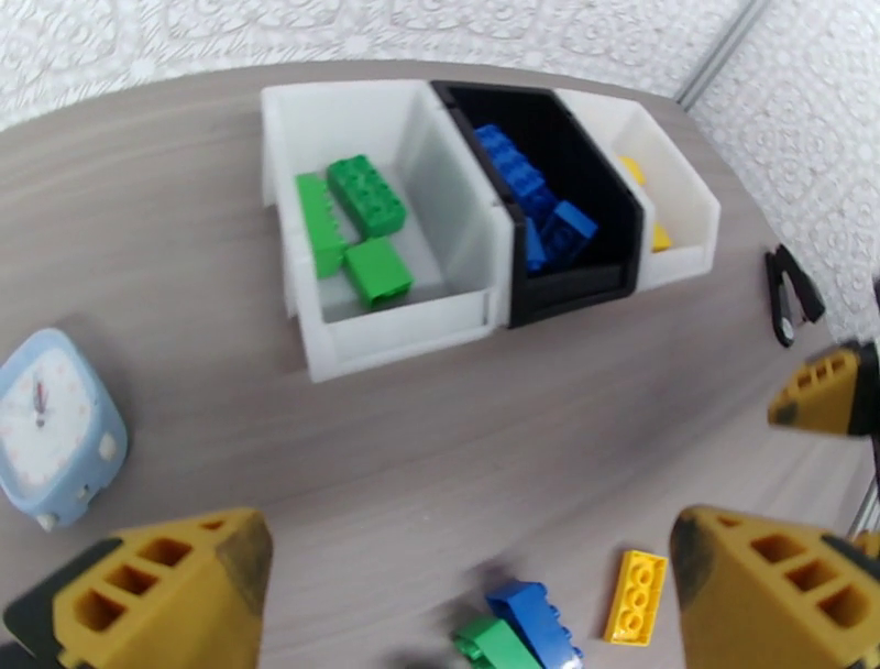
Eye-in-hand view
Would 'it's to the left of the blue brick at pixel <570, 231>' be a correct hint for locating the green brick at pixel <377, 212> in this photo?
Yes.

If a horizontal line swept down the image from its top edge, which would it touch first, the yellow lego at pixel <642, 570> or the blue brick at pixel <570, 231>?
The blue brick.

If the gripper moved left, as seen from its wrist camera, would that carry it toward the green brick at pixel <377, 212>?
Yes.

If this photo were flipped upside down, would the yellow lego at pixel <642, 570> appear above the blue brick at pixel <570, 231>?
Yes.

